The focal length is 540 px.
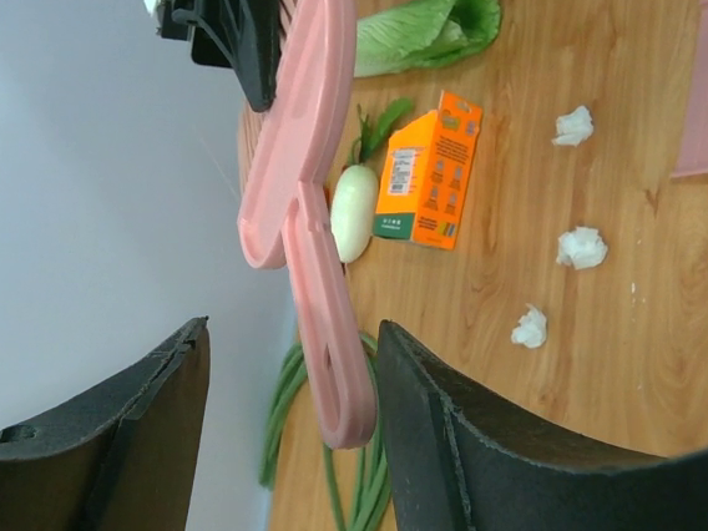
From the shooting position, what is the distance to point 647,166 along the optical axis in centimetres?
47.7

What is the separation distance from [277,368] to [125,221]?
12.92 inches

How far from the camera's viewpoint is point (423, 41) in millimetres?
620

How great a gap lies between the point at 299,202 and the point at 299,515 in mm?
704

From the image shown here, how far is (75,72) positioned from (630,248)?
665 mm

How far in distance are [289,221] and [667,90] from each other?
434mm

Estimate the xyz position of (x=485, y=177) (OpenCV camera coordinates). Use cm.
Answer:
(14.1, -9.6, 60.8)

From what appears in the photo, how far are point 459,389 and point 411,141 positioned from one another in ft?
1.72

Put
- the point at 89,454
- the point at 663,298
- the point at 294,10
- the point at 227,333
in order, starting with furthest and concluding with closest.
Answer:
the point at 227,333 → the point at 663,298 → the point at 294,10 → the point at 89,454

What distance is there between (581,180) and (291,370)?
1.563 feet

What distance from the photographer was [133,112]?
712mm

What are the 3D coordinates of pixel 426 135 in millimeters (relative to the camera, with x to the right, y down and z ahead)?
(75, -138, 582)

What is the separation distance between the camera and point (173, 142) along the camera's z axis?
2.448 ft

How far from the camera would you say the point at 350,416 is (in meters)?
0.13

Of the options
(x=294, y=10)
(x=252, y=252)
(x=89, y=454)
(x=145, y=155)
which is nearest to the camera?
(x=89, y=454)

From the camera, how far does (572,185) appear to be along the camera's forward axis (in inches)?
20.72

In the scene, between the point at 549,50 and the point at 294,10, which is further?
the point at 549,50

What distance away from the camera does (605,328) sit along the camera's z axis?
481 mm

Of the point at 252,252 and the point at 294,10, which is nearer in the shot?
the point at 294,10

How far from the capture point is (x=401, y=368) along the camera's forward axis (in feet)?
0.37

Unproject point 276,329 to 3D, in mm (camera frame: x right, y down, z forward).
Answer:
(-126, 102, 851)

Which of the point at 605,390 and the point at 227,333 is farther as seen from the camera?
the point at 227,333

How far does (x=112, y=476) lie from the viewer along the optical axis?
64 mm
